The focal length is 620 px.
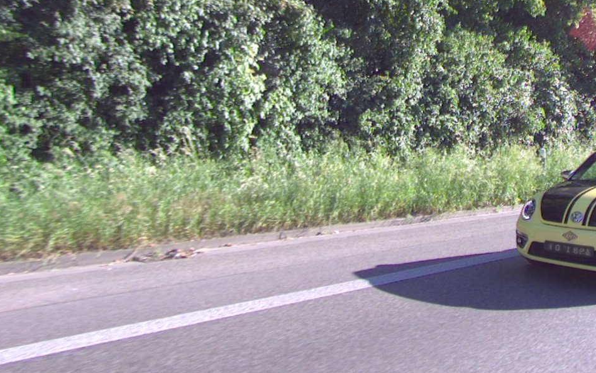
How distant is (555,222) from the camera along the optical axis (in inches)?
270

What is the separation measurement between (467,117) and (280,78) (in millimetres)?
6238

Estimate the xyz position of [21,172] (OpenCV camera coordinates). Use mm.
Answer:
(-4414, -230, 10177)

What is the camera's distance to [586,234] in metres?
6.47

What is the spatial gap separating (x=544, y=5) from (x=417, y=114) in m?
10.2

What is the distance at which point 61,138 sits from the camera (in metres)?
10.9

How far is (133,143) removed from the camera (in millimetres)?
11670

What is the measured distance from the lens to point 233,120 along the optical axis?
41.3ft

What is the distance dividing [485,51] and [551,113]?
3.18 meters

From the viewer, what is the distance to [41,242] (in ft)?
24.9

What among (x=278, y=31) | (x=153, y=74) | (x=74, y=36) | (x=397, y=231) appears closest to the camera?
(x=397, y=231)

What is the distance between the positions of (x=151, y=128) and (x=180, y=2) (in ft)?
7.90

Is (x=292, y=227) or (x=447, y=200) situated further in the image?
(x=447, y=200)

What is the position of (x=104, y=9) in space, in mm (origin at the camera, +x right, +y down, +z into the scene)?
(-3885, -3421, 12441)

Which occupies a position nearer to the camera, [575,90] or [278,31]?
[278,31]

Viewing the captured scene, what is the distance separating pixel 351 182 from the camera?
1051cm

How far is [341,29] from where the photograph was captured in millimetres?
14836

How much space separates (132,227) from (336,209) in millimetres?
3432

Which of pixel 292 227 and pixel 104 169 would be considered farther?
pixel 104 169

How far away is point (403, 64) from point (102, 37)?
25.5ft

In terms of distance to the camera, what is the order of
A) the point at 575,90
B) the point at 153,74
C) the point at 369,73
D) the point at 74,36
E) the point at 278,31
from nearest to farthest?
the point at 74,36 → the point at 153,74 → the point at 278,31 → the point at 369,73 → the point at 575,90

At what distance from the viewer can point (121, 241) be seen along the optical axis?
817cm

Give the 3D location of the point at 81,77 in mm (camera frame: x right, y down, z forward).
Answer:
(-3869, -1897, 11226)
